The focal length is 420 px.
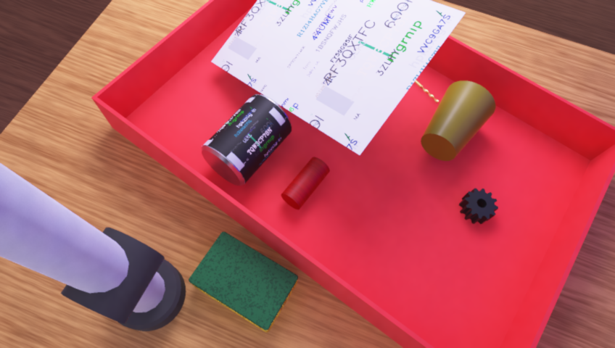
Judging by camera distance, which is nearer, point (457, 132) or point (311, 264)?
point (311, 264)

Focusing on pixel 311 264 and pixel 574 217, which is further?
pixel 574 217

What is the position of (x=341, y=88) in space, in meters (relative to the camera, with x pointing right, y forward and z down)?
(0.043, 0.528, -0.108)

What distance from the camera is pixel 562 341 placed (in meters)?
0.520

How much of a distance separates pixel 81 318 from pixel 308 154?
1.164 ft

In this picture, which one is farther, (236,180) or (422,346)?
(236,180)

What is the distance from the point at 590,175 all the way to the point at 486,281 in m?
0.224

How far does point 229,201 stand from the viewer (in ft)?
1.636

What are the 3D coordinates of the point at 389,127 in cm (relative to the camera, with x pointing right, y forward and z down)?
(12.5, 63.5, -7.1)

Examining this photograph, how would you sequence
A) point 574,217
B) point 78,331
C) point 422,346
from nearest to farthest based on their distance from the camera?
point 422,346, point 78,331, point 574,217

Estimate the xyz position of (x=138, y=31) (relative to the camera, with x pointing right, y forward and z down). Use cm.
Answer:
(-27.9, 69.1, -23.6)

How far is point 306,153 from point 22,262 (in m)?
0.386

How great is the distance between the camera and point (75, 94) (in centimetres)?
63.3

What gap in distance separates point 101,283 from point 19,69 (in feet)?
4.599

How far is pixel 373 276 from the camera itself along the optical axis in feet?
1.764

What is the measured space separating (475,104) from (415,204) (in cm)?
16.0

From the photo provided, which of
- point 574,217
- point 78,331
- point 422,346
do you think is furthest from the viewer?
point 574,217

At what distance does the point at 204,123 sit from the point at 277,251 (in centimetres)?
22.3

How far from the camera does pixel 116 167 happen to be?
585 millimetres

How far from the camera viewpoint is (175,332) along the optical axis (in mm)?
499

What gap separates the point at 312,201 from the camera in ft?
1.892

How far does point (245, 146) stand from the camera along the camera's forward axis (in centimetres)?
52.9

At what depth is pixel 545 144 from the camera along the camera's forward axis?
637 mm
